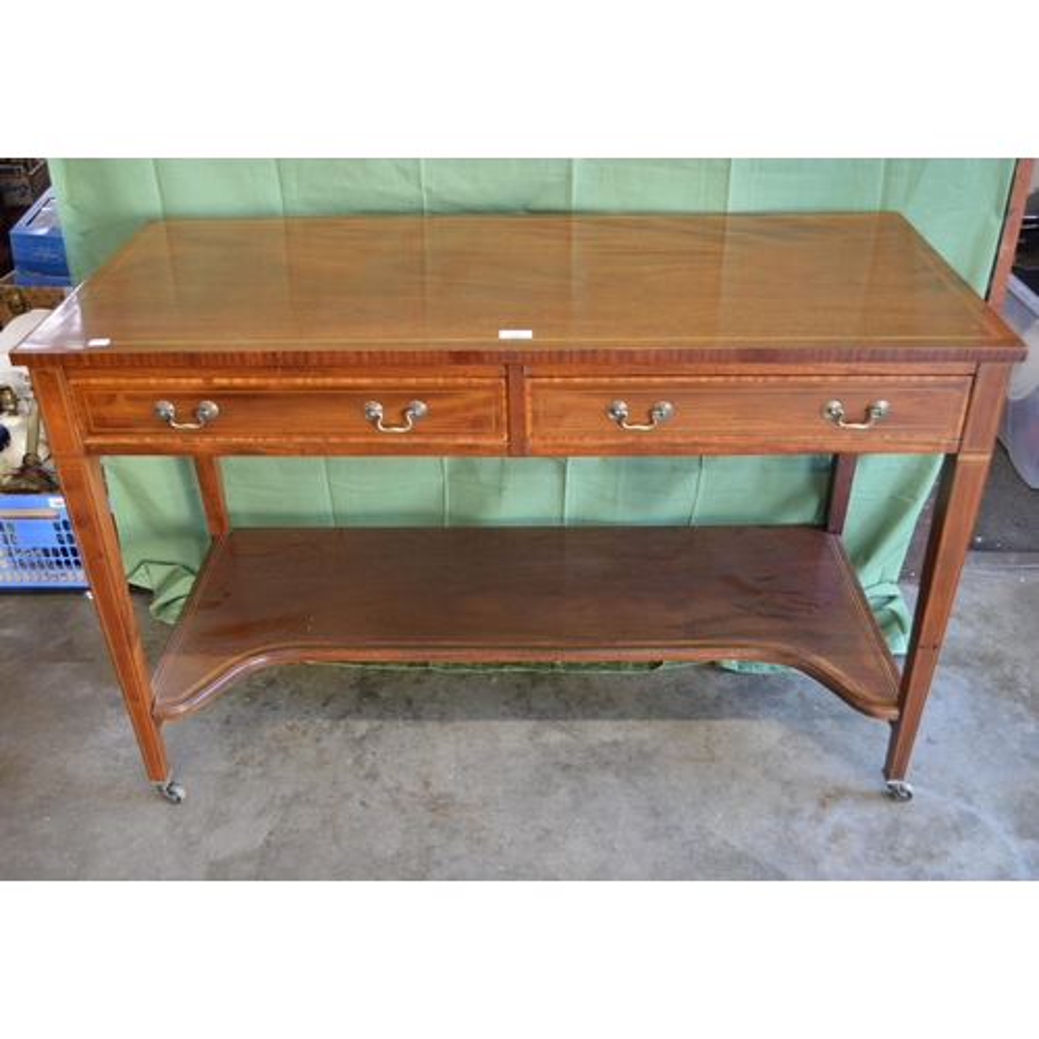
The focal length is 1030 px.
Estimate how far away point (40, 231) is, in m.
2.477
